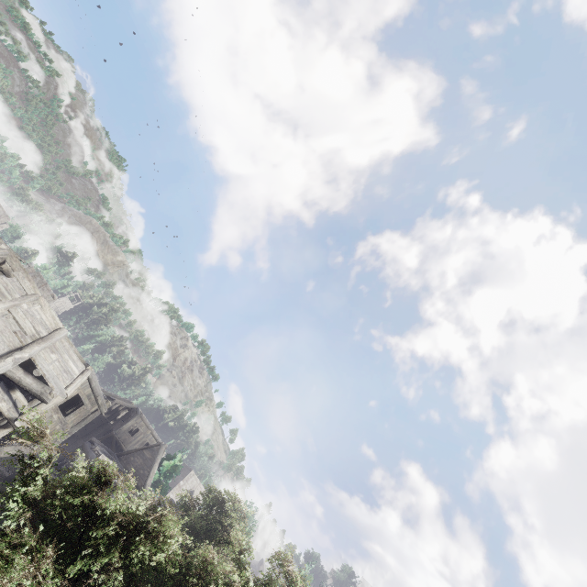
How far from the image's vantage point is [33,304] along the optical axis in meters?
14.2

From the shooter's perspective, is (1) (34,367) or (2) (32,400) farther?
(1) (34,367)

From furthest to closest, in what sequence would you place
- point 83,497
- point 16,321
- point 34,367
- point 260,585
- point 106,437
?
point 106,437 > point 34,367 > point 16,321 > point 260,585 > point 83,497

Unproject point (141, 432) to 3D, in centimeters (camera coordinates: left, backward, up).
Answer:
(1684, -3256, -1542)

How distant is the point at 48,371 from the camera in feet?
42.7

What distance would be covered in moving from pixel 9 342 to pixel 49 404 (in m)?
3.28

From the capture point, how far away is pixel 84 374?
1520 cm

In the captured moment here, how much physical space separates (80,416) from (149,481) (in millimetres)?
8312

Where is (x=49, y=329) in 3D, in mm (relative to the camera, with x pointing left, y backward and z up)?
(12030, -14500, -1790)

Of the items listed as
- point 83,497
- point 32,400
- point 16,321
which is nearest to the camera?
point 83,497

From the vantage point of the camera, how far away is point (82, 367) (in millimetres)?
15453

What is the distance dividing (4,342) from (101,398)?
6.05 m

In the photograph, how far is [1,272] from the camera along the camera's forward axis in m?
16.9

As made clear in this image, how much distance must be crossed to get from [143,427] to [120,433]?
2251mm

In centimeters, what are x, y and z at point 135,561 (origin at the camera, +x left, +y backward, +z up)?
(395, -732, -669)

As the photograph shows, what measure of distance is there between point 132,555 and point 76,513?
69.3 inches

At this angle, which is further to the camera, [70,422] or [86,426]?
[86,426]

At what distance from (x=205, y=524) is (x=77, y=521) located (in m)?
9.63

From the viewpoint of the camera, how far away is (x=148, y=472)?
21328 mm

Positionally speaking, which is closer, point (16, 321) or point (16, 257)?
point (16, 321)

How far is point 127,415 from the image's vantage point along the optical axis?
33438 mm

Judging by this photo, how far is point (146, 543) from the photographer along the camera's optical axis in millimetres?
6879

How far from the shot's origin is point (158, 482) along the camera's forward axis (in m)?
35.7
